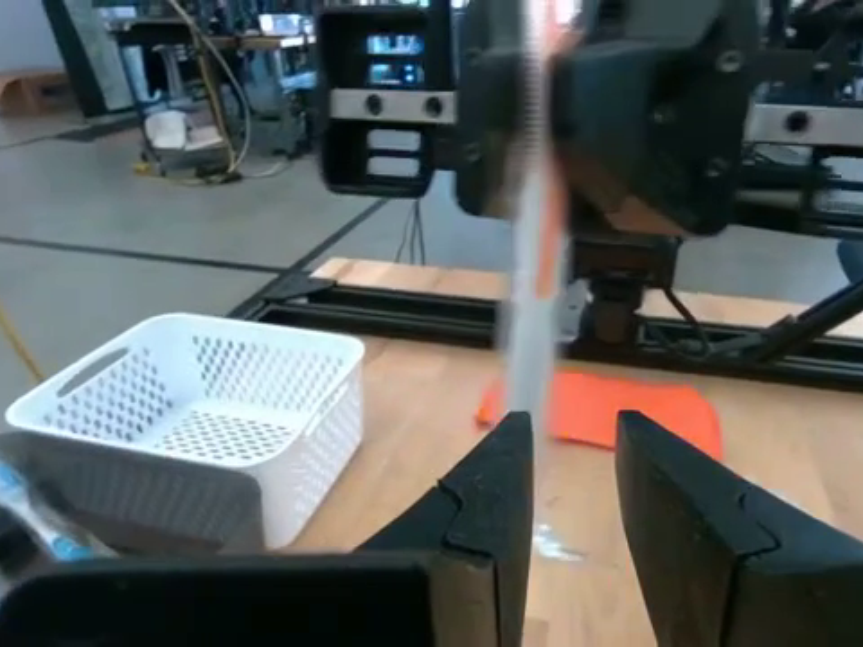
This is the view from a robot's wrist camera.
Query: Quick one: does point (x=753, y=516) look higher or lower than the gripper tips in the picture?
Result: In the picture, point (x=753, y=516) appears lower than the gripper tips.
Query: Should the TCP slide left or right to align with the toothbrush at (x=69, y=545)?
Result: The toothbrush at (x=69, y=545)? left.
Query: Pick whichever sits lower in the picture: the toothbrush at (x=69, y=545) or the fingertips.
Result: In the picture, the toothbrush at (x=69, y=545) appears lower than the fingertips.
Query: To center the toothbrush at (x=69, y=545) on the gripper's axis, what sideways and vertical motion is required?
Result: It's 26.0 cm left and 16.8 cm down in the gripper's frame.
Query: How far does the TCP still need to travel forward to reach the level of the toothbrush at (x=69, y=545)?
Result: Around 16.4 cm forward.
